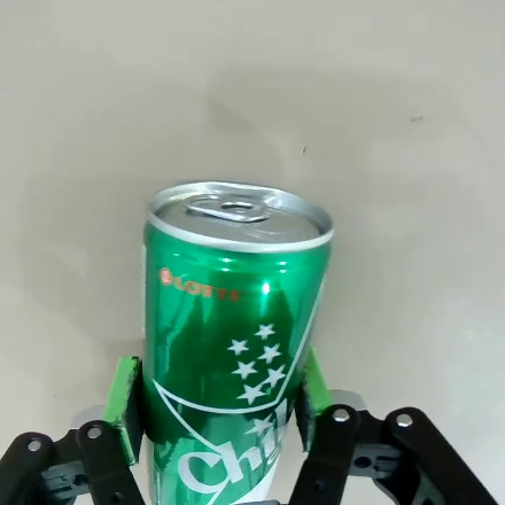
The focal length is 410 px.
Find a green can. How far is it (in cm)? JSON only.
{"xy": [237, 258], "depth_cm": 9.0}
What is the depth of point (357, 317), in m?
0.148
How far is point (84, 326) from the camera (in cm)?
15.8
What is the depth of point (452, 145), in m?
0.119
